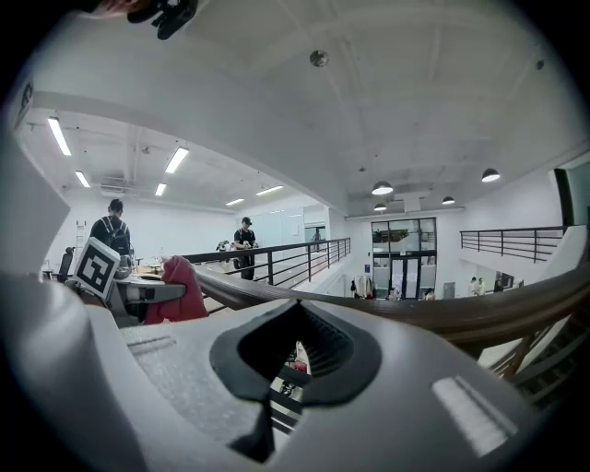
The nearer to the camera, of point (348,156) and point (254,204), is point (348,156).
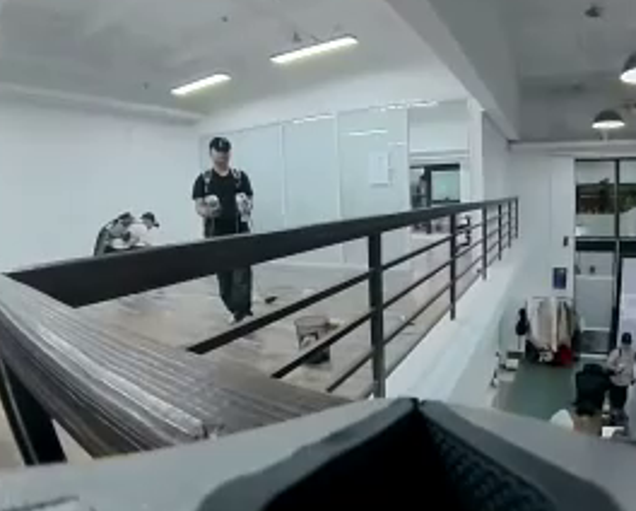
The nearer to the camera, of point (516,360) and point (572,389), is point (572,389).
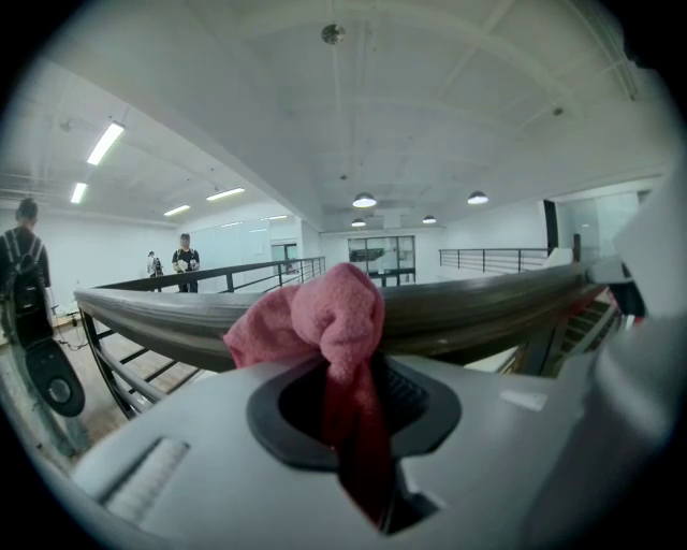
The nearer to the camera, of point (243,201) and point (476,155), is point (476,155).
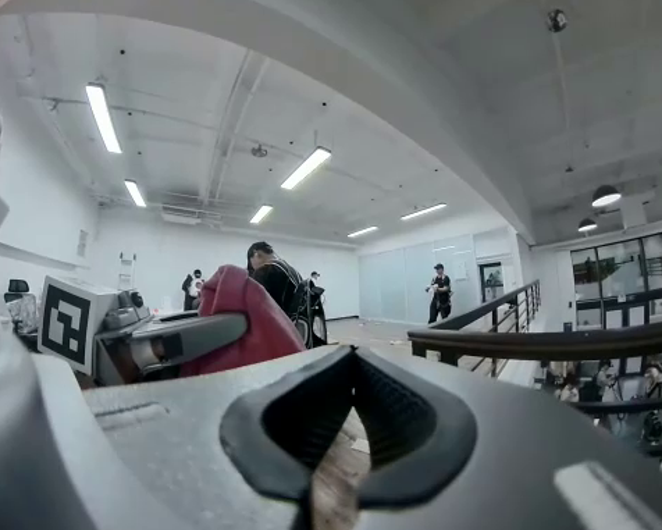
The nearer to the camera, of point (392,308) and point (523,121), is point (523,121).
